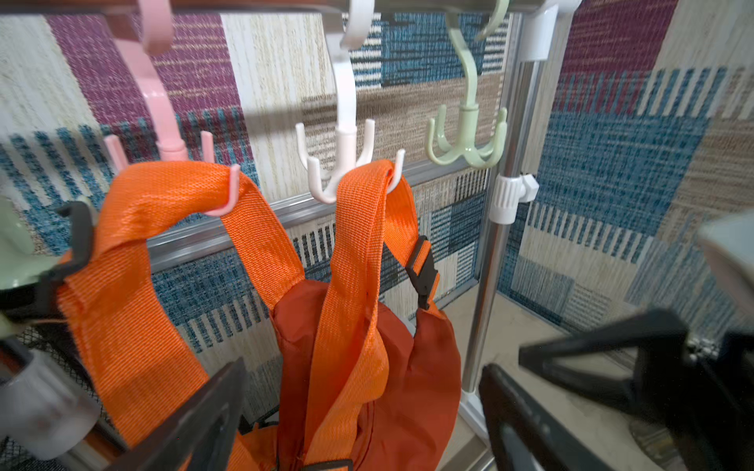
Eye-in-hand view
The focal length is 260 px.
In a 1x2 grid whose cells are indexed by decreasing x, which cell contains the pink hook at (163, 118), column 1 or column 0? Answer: Column 1.
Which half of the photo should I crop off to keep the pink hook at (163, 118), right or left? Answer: Right.
